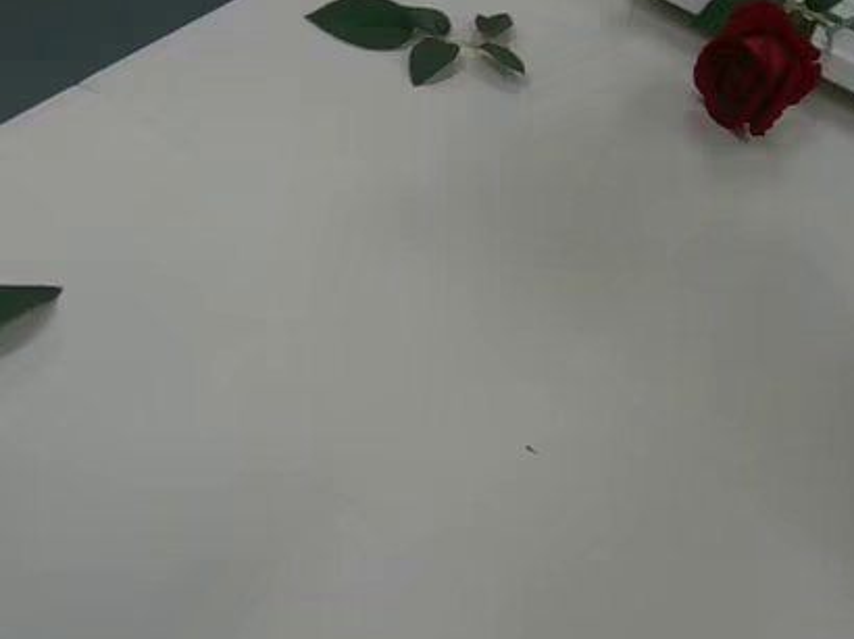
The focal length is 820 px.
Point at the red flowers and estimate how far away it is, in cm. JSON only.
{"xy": [752, 63], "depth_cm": 58.8}
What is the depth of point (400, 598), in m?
0.368
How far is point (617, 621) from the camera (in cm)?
38.7
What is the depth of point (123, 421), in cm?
38.4
